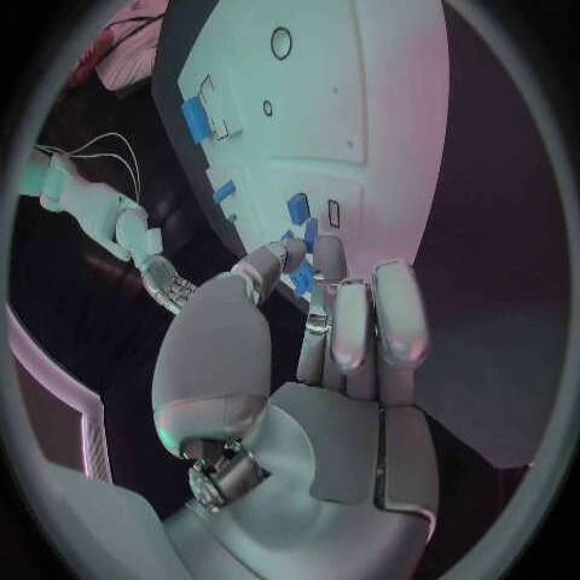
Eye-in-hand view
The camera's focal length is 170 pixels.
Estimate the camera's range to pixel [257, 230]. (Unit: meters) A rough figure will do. 0.29 m
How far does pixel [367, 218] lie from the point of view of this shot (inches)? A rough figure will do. 5 in
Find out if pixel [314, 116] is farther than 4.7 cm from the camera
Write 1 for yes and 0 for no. 1
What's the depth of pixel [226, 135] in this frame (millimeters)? 151 mm
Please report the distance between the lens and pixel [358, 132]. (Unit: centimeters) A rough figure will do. 8 cm
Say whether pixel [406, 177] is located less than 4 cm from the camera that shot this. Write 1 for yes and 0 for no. 0
